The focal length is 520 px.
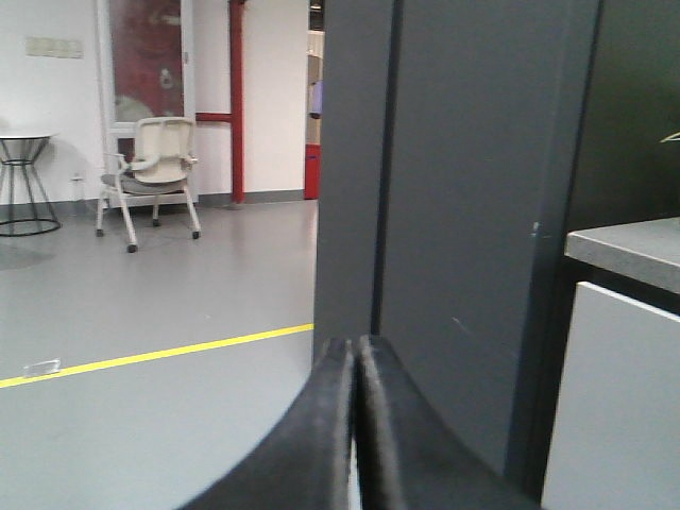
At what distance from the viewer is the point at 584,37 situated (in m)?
0.882

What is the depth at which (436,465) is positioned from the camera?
7.2 cm

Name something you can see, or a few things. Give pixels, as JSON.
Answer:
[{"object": "office chair", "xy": [154, 170]}]

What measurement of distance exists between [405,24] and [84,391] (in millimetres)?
1624

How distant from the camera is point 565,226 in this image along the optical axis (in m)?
0.976

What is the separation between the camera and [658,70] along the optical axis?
97.9 centimetres

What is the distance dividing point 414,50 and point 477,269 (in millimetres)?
525

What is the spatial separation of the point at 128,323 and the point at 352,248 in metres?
1.391

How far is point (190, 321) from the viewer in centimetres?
248.6

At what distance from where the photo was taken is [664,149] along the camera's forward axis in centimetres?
104.5

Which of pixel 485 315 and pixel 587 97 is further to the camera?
pixel 485 315

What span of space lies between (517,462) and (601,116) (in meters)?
0.674

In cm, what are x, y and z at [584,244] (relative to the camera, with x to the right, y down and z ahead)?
(41.0, 2.1, 84.7)

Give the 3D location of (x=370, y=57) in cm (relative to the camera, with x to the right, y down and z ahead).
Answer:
(11.0, -45.7, 138.4)

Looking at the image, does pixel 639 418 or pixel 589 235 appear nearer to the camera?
pixel 639 418

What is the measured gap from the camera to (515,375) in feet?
3.315

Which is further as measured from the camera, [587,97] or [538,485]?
[538,485]

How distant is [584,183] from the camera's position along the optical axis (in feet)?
3.183
